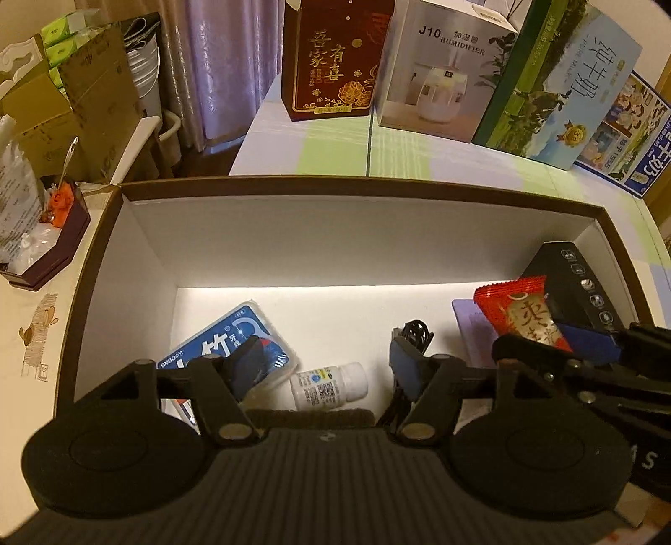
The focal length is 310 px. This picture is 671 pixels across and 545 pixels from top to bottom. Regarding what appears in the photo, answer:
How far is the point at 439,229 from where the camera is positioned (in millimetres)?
186

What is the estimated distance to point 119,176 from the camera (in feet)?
2.410

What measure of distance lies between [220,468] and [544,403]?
0.248 feet

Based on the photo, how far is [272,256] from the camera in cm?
20.1

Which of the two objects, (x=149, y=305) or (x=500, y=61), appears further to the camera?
(x=500, y=61)

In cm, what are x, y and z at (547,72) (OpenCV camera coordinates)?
(26.8, -23.8, 25.5)

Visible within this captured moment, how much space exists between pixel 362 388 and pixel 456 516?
6.44 inches

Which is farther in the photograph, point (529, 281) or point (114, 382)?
point (529, 281)

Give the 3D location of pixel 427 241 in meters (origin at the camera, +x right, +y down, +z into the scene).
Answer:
(0.065, -0.017, 0.196)

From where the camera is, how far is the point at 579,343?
12.5cm

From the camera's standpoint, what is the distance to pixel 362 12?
0.248 meters

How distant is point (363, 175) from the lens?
1.050 ft

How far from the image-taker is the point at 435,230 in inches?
7.37

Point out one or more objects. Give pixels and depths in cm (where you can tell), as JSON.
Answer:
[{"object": "black cable", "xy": [413, 335]}, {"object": "small white pill bottle", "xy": [328, 385], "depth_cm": 18.3}, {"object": "blue floss pack", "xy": [227, 347]}, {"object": "milk carton box", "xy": [562, 92], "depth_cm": 27.3}, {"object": "small dark tray", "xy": [46, 251]}, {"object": "red gift box", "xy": [331, 62], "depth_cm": 29.7}]

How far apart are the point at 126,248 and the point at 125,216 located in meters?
0.018

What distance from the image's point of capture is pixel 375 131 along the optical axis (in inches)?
14.26

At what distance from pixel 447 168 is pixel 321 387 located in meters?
0.290

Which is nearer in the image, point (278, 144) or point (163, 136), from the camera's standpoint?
point (278, 144)
